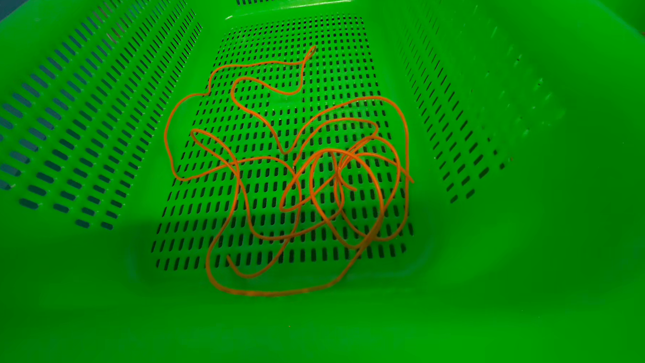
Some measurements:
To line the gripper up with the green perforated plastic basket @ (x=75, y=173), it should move fourteen centimetres left and three centimetres up.
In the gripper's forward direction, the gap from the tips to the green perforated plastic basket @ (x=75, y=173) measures six centimetres.
